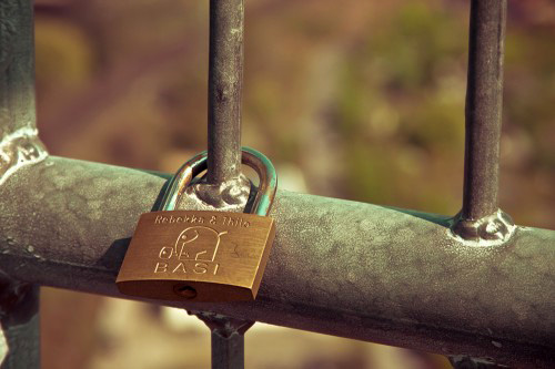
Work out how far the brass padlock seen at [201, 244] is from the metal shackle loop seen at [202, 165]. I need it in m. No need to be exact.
about 0.03 metres
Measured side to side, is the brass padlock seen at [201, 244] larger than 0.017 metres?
yes
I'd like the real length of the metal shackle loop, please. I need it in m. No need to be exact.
about 0.03 metres
